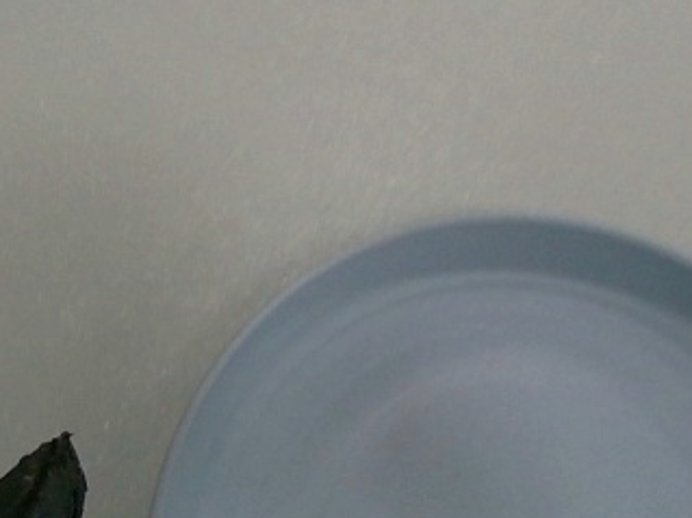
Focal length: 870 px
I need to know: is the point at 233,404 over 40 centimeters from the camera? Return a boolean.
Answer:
False
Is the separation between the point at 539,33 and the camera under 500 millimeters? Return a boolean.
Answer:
True
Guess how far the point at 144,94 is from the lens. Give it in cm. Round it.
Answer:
The point at 144,94 sits about 31 centimeters away.
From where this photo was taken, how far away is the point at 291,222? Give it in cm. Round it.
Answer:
29 centimeters or so.
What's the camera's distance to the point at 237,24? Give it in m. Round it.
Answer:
0.33 meters.
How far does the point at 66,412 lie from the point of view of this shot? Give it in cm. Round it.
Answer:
I'd say 25 centimeters.
